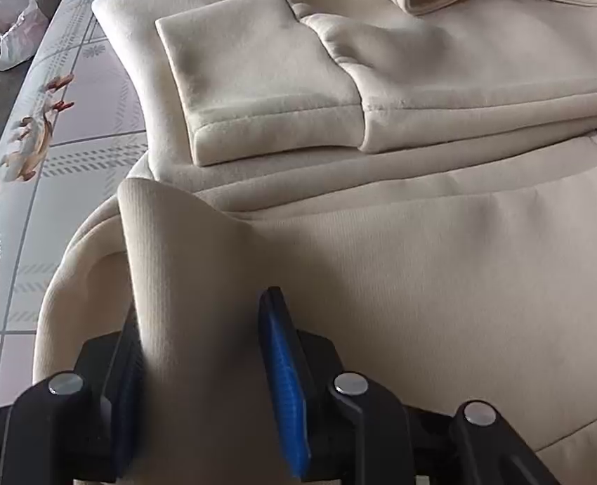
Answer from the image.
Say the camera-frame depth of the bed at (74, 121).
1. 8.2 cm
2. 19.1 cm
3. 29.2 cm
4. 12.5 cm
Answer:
2
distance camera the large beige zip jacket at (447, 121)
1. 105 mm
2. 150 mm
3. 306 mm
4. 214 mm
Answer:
2
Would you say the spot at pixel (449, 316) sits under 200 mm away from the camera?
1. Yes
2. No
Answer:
1
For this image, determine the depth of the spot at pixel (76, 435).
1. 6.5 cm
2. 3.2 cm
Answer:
1
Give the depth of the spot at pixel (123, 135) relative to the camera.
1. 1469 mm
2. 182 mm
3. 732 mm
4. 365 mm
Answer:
2
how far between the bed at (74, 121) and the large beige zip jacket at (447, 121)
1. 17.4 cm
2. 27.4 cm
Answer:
1
